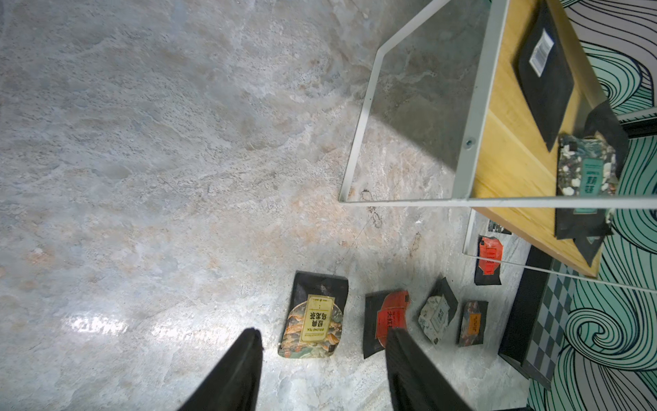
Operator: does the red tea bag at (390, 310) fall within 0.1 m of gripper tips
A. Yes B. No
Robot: B. No
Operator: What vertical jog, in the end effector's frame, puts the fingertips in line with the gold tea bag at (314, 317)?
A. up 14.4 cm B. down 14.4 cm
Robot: B. down 14.4 cm
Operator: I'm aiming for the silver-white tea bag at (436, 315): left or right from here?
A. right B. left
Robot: A. right
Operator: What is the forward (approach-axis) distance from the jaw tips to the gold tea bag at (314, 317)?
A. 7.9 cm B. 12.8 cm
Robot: B. 12.8 cm
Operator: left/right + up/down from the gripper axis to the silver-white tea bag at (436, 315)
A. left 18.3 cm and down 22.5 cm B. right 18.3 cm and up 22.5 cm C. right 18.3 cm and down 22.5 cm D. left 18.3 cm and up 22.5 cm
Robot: C. right 18.3 cm and down 22.5 cm
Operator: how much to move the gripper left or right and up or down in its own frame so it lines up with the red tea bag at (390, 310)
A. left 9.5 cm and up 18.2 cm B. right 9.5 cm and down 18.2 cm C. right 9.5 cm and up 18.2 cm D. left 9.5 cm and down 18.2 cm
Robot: B. right 9.5 cm and down 18.2 cm
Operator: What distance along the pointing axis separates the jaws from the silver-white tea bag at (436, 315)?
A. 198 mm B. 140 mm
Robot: A. 198 mm
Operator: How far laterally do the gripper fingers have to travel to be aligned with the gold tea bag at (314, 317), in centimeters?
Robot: left 1.2 cm
